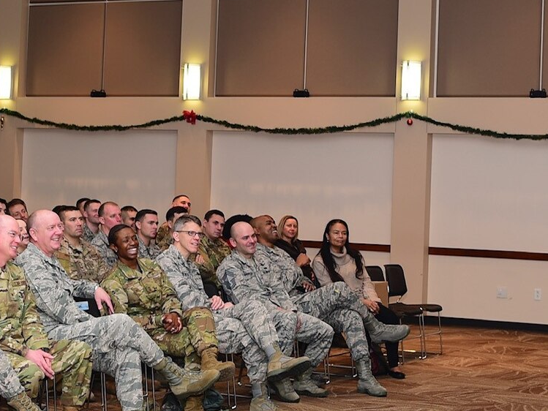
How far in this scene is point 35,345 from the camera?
6.21 meters

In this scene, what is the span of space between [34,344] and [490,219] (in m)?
9.00

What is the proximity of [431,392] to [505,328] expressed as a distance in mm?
5257

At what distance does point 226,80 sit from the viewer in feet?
50.1

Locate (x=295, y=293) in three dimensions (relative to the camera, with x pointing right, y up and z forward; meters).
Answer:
(0.16, -0.67, 9.29)

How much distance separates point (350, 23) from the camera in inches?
582

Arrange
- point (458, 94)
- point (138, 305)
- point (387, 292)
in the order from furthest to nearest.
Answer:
point (458, 94), point (387, 292), point (138, 305)

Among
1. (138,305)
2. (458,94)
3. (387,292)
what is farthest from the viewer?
(458,94)

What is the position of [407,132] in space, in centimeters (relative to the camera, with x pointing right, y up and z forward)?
(153, 84, 1439)

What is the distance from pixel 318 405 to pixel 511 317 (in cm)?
635

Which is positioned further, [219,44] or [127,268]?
[219,44]

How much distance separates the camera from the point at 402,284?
11.7 m

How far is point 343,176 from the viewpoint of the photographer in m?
14.9

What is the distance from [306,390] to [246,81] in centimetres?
704

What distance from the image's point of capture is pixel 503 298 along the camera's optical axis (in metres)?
14.3

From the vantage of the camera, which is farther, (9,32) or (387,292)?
(9,32)

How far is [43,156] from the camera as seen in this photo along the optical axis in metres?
16.2

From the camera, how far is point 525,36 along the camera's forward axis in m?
14.1

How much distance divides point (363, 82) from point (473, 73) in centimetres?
130

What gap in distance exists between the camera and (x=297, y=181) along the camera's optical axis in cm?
1506

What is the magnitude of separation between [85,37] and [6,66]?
117 cm

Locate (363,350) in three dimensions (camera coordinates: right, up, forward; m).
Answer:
(0.66, -1.09, 9.11)

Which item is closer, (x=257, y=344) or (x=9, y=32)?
(x=257, y=344)
